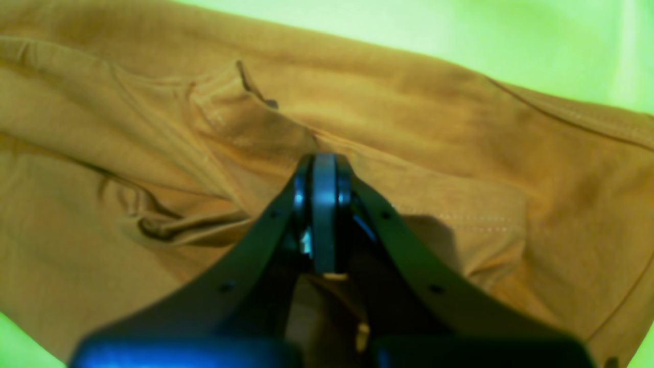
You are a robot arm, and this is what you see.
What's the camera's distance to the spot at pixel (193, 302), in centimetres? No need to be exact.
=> 5
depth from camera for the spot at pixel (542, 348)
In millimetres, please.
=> 37
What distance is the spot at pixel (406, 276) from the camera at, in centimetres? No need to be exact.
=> 6
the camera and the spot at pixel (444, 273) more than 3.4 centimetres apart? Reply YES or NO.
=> YES
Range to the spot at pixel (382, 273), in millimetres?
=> 73
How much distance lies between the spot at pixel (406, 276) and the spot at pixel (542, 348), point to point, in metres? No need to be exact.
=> 0.03
